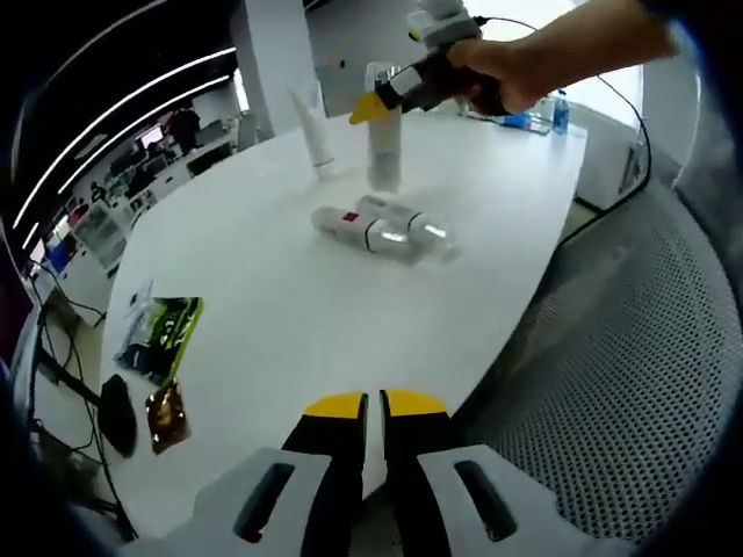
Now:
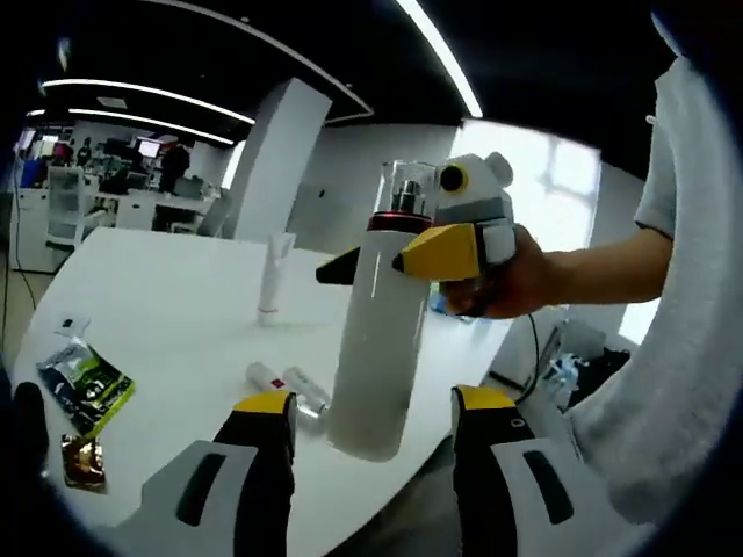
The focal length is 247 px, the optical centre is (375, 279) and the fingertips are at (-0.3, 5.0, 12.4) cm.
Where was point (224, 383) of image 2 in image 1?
[293, 243]
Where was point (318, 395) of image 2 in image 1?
[400, 213]
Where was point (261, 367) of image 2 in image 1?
[328, 209]
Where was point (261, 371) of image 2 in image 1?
[329, 213]
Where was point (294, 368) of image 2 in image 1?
[366, 197]
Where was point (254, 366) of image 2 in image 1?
[320, 210]
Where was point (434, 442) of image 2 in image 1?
[548, 255]
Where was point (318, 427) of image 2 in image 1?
[410, 251]
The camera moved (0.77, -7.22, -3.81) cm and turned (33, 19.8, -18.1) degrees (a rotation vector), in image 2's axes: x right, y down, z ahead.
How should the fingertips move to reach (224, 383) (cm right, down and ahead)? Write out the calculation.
Match in image 1: (293, 243)
Lens distortion: too large to triangulate
Estimated depth: about 25.8 cm
Right of the camera: about -19.8 cm
Down from the camera: about 13.7 cm
Offset = (right, down, depth) - fingertips = (-19.8, 13.7, 25.8) - (-0.3, 5.0, 12.4) = (-19.5, 8.7, 13.4) cm
If I closed now, would that point be between the fingertips? no
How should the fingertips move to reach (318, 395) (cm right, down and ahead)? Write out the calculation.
Match in image 1: (400, 213)
Lens distortion: too large to triangulate
Estimated depth: about 27.5 cm
Right of the camera: about -7.0 cm
Down from the camera: about 14.3 cm
Offset = (right, down, depth) - fingertips = (-7.0, 14.3, 27.5) - (-0.3, 5.0, 12.4) = (-6.7, 9.3, 15.1) cm
If I closed now, would that point be between the fingertips? no
